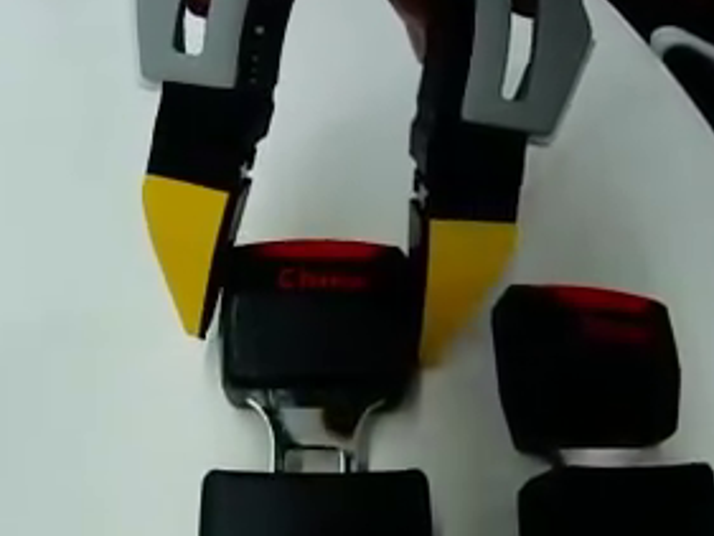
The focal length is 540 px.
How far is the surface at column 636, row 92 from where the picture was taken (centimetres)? 27.2 centimetres.
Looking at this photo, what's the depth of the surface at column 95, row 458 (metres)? 0.127 metres.
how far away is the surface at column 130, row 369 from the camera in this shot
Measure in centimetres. 14.4 centimetres.
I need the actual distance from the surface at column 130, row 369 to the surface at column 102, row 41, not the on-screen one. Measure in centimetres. 22.1 centimetres.
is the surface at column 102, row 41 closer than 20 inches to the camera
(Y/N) Y.
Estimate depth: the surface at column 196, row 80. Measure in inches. 4.4 inches.
